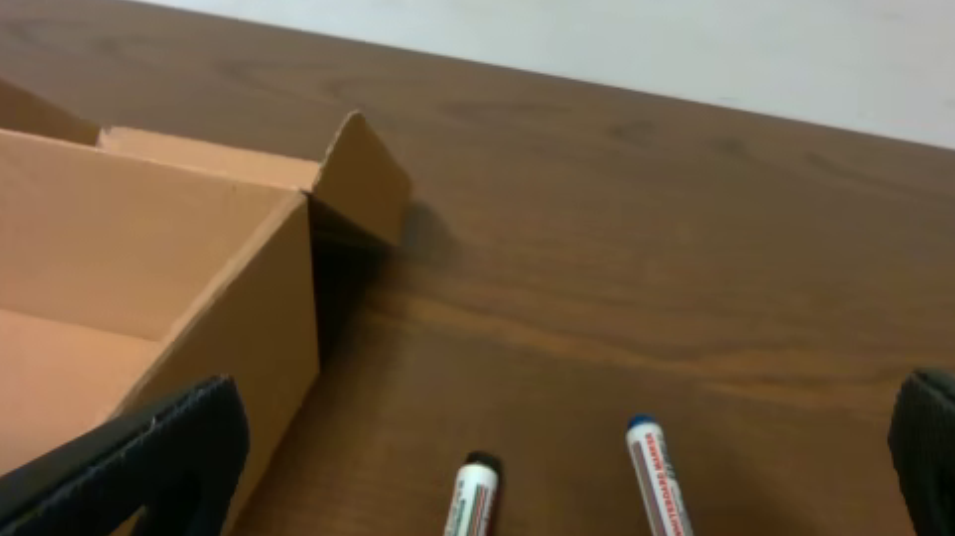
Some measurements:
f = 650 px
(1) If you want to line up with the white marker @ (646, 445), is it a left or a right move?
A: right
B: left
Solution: A
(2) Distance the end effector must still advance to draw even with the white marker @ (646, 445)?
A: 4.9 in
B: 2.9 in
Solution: A
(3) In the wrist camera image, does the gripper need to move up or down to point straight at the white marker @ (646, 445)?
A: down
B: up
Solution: A
